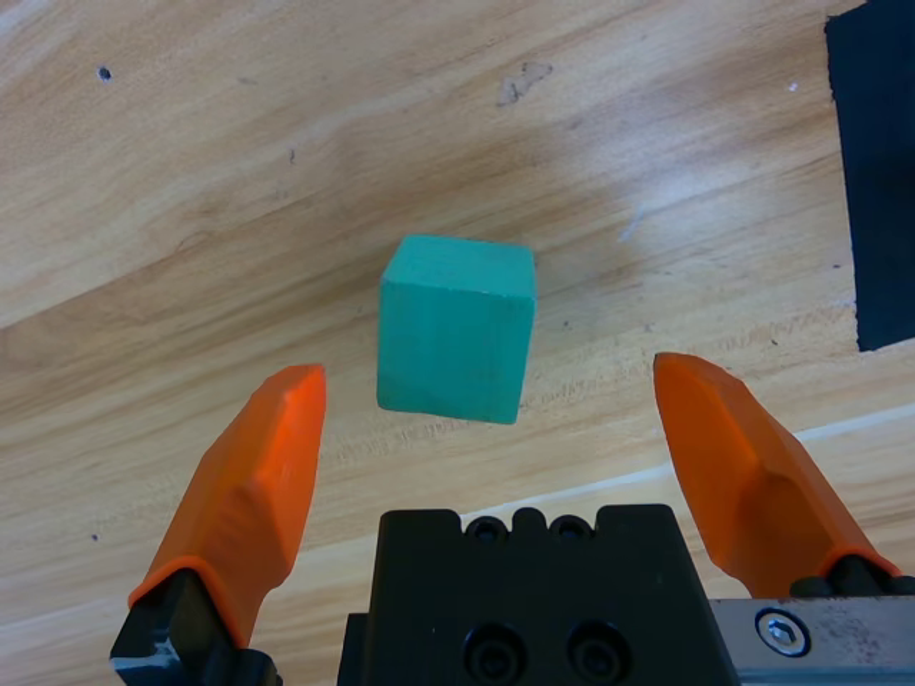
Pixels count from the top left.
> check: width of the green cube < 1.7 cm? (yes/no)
no
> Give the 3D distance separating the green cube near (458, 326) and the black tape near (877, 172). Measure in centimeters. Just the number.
12.8
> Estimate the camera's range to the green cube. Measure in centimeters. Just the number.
14.8
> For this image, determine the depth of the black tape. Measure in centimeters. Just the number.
15.8
